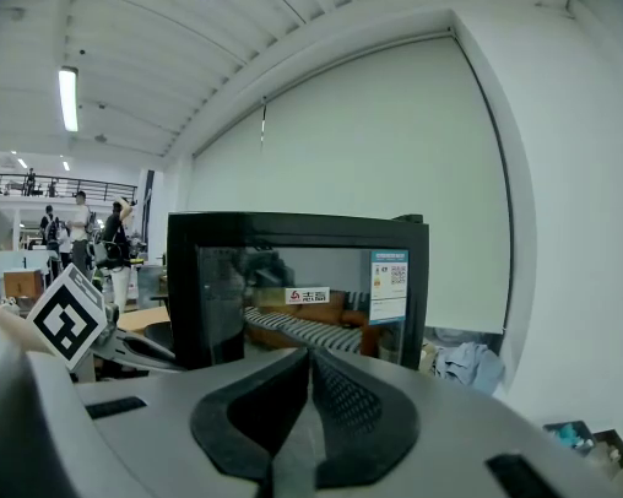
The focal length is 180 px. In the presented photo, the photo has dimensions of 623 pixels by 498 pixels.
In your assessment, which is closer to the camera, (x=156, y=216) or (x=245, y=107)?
(x=245, y=107)

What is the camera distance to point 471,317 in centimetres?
74.7

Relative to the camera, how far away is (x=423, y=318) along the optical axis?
270mm

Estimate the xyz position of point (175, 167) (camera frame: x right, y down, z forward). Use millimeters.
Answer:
(-2304, -1406, 2623)

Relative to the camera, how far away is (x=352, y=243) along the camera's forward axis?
0.262m

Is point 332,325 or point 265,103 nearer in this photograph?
point 332,325

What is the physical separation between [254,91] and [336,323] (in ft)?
7.244

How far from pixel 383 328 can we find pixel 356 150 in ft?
3.783

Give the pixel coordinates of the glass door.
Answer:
[290,297]

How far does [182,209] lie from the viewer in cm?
261.0

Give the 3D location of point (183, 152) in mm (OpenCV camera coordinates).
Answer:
(-2093, -1590, 2506)

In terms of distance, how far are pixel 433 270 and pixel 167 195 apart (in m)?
3.973

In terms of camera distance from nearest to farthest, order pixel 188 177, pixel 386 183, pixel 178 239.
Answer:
pixel 178 239 → pixel 386 183 → pixel 188 177

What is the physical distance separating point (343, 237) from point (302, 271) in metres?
0.076

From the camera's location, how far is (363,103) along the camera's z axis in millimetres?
1067

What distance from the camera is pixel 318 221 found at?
0.247 m

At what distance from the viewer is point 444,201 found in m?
0.832

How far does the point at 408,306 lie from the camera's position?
269mm
